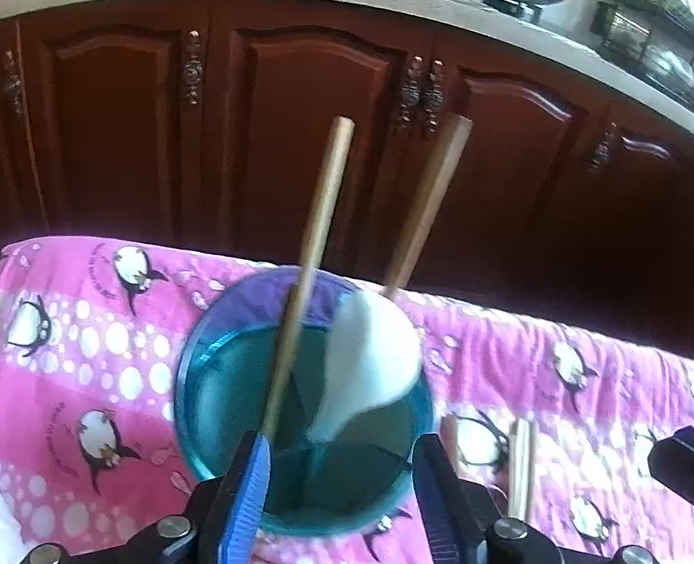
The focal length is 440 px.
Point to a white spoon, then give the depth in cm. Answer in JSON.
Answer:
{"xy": [370, 353], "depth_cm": 21.0}

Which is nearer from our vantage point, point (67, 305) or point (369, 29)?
point (67, 305)

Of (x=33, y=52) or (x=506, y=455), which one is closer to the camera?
(x=506, y=455)

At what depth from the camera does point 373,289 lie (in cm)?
35.6

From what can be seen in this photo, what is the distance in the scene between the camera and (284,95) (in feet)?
2.501

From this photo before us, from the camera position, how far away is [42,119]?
71.8 centimetres

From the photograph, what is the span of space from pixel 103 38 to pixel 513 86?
77.5cm

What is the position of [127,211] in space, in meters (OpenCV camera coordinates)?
(-0.489, -0.171, 0.896)

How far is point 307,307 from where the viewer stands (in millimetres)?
222

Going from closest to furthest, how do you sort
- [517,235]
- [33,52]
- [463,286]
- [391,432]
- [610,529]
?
[391,432], [610,529], [33,52], [517,235], [463,286]

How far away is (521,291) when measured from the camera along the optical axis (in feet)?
3.592

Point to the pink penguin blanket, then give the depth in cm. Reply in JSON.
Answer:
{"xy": [72, 375], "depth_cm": 27.9}

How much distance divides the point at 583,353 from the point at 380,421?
0.802 feet

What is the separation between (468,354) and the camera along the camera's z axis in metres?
0.345

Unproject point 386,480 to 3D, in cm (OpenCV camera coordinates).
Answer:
(1.8, 8.7, 18.0)

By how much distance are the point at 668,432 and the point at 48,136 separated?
114.4 cm

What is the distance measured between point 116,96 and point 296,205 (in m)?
0.445

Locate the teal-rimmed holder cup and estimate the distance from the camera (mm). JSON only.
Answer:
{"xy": [200, 404], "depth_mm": 189}

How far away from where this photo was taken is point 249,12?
65.1 centimetres

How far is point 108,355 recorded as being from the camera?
29.7 cm
